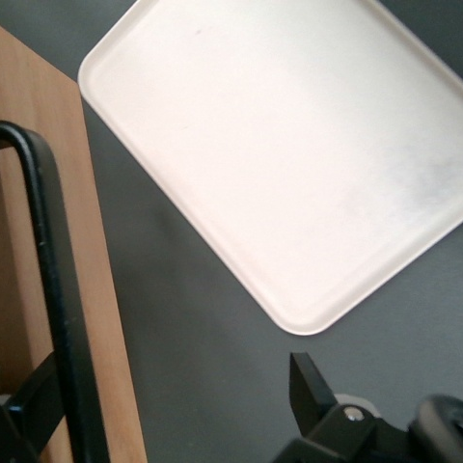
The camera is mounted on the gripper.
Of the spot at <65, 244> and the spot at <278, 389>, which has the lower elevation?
The spot at <278, 389>.

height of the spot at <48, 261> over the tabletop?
10.9 inches.

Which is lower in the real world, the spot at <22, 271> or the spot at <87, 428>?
The spot at <22, 271>.

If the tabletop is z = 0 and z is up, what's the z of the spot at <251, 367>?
0.0 inches.

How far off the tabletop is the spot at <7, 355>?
10.1 inches.

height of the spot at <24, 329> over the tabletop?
9.6 inches.

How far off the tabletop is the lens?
15.1 inches.

